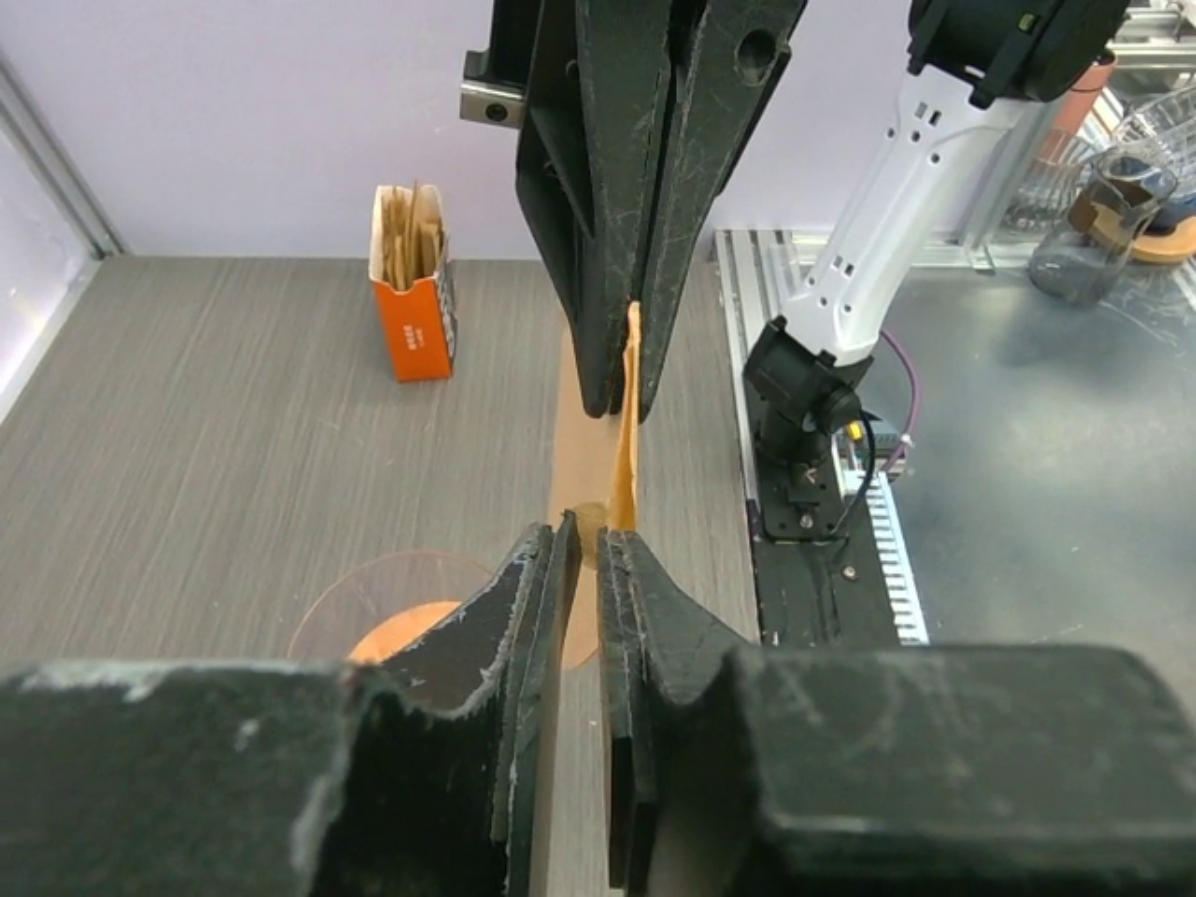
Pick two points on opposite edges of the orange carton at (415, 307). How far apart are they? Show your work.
Actual size ≈ 17.7 cm
Opposite edges: (396, 186), (426, 378)
Size in pixels = √((426 − 396)² + (378 − 186)²) = 194 px
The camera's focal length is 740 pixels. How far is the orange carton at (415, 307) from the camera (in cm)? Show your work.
Distance from the camera = focal length × actual size ÷ size in pixels = 740 × 17.7 ÷ 194 = 67.5 cm
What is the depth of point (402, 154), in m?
0.783
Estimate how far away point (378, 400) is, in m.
0.711
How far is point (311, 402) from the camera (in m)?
0.711
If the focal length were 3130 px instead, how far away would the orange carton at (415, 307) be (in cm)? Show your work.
Distance from the camera = focal length × actual size ÷ size in pixels = 3130 × 17.7 ÷ 194 = 285.6 cm
